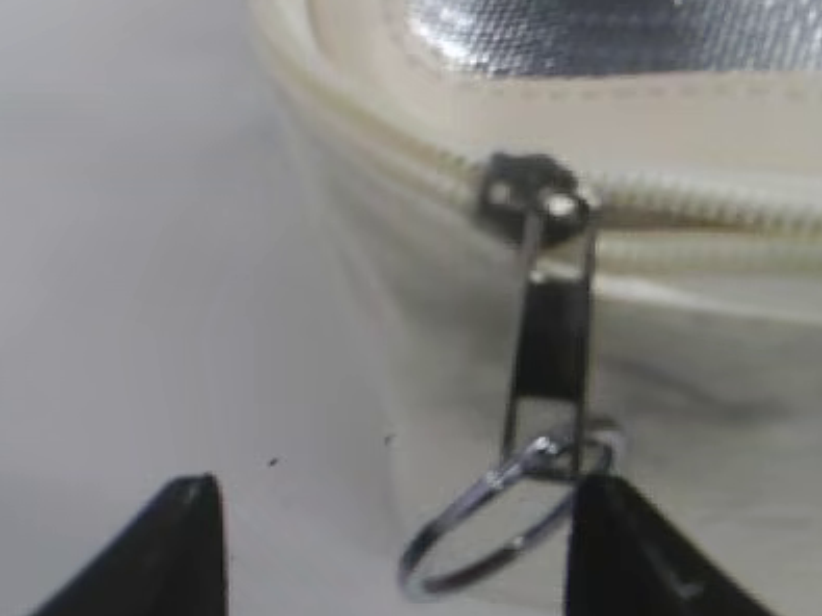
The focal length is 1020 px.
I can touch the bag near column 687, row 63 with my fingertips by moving 1.3 in to the right, 2.1 in up and 0.5 in forward.
